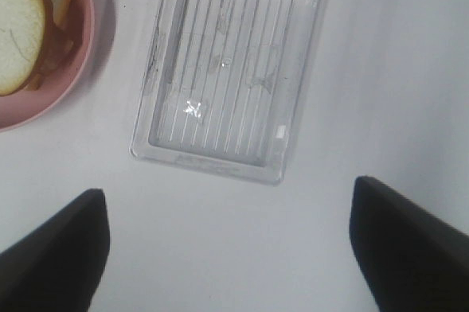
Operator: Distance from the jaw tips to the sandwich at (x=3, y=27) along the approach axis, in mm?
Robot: Around 225 mm to go.
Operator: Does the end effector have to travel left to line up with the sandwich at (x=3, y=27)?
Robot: yes
